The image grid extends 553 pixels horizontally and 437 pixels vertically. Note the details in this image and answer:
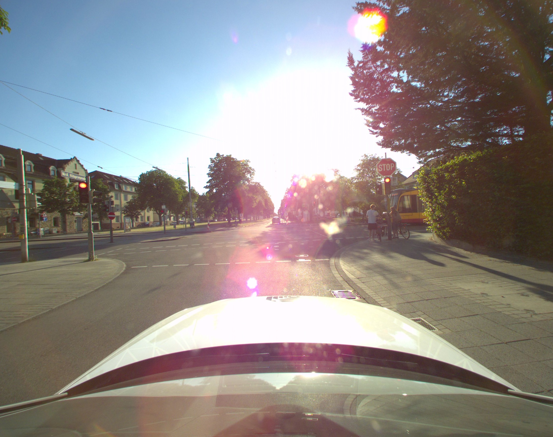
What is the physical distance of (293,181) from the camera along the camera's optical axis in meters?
46.2

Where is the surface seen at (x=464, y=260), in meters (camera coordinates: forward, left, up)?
(5.41, -4.83, -1.13)

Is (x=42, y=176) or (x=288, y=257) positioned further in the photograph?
(x=42, y=176)

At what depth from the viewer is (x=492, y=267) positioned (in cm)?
469

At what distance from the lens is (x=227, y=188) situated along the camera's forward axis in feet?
130

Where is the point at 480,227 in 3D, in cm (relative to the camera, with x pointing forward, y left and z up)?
(604, -583, -28)

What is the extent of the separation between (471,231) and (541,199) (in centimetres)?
207

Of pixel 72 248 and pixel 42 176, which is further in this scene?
pixel 42 176

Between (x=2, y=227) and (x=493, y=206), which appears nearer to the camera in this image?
(x=493, y=206)

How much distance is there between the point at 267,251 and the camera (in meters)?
9.21

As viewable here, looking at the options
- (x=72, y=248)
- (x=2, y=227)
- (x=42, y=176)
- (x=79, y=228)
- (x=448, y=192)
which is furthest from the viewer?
(x=79, y=228)

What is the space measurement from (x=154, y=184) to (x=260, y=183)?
3290 cm

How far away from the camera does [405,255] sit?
6580mm

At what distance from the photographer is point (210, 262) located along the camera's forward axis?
725cm

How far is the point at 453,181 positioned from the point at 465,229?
153 centimetres

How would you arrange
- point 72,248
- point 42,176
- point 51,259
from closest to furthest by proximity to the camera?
point 51,259 → point 72,248 → point 42,176

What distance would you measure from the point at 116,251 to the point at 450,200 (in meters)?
15.3

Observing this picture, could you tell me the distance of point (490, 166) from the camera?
5.42m

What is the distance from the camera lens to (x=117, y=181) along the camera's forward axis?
6265 centimetres

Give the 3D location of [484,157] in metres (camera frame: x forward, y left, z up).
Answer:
(5.56, -5.48, 1.59)

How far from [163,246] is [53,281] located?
721 cm

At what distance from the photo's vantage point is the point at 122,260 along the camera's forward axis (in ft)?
27.7

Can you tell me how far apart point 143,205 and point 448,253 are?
6585 centimetres
